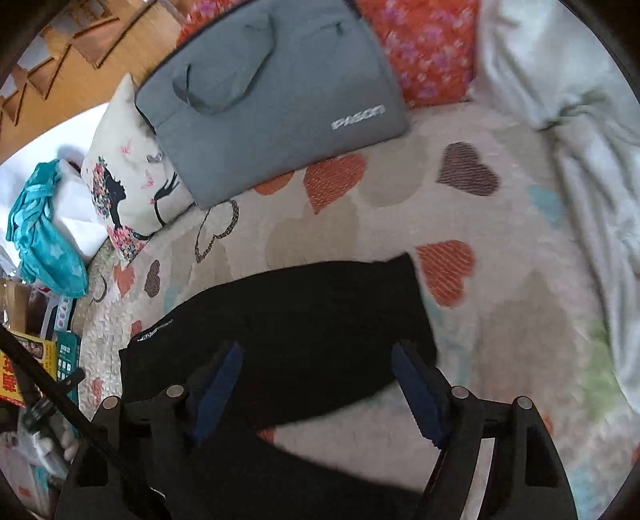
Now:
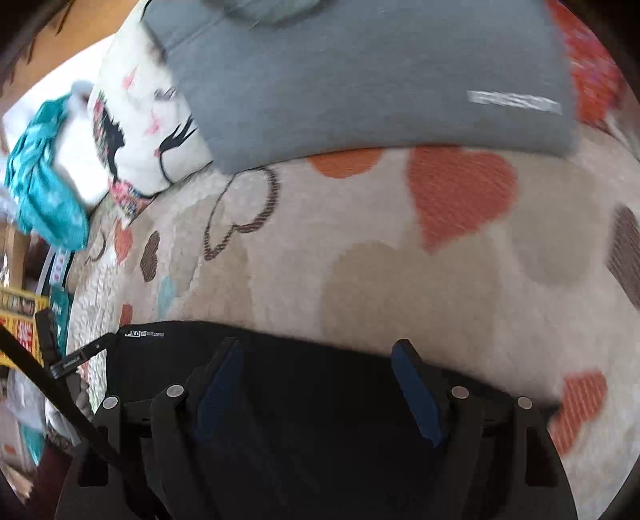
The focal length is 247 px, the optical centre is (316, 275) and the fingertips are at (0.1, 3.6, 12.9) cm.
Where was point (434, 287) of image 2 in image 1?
[320, 229]
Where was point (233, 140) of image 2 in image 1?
[206, 185]
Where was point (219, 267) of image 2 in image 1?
[207, 262]
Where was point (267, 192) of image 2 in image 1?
[232, 212]
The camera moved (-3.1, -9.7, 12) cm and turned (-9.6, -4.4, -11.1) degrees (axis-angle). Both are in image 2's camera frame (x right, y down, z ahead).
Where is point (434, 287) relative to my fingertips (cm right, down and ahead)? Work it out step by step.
Match in image 1: (320, 229)
Lens distortion: small
Without the rotation = (320, 229) rotated by (9.6, 4.4, 11.1) degrees = (353, 188)
Shift in y = 188 - 287 = -99 px
Pixels from centre = 188 - 275 = -87 px
Depth = (focal length · move down - pixels from centre · move ahead) / shift = (247 · (-9.7) - (-87) · 12) / (-99) = (-2395.9 - (-1044)) / (-99) = -1351.9 / (-99) = 13.7 cm
Right of the camera ≈ 7.1 cm
Down from the camera ≈ 0.7 cm
From the fingertips = (right, down, depth) - fingertips = (7.1, 0.7, 13.7) - (0.1, 3.6, 12.9) = (7.0, -2.9, 0.8) cm
Between the fingers? no
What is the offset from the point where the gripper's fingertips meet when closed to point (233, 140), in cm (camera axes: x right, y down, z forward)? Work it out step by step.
Match in image 1: (206, 185)
Lens distortion: too large to triangulate
Estimated depth ≈ 22.6 cm
Right of the camera ≈ -8.9 cm
Down from the camera ≈ -14.6 cm
From the fingertips = (right, down, depth) - fingertips = (-8.9, -14.6, 22.6) - (0.1, 3.6, 12.9) = (-9.0, -18.2, 9.7) cm
Between the fingers? no
